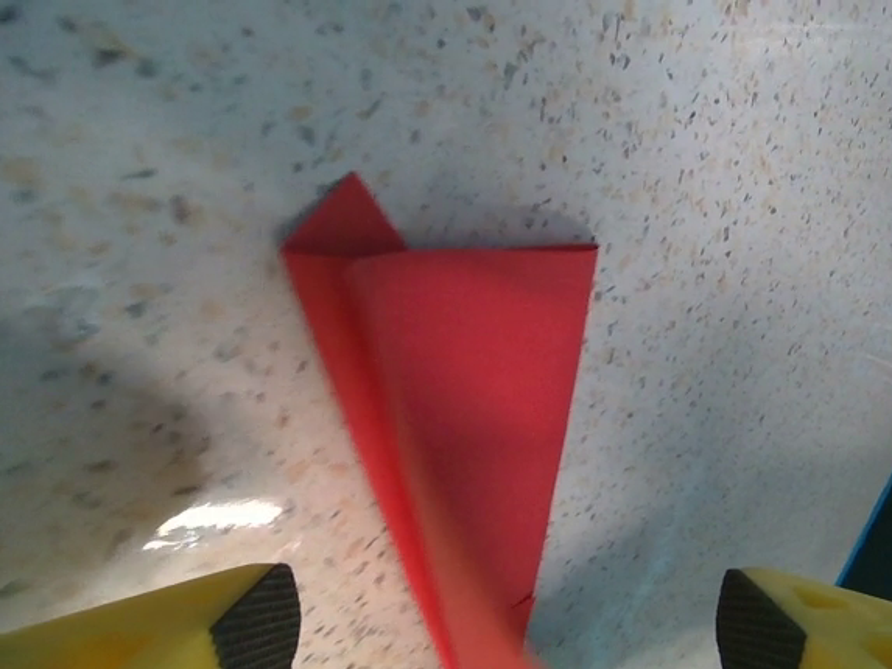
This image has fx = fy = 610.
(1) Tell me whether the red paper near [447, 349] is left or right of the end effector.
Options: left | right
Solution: left
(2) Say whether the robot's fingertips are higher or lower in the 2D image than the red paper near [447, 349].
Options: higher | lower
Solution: lower
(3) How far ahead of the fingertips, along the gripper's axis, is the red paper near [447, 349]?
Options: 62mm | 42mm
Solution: 42mm
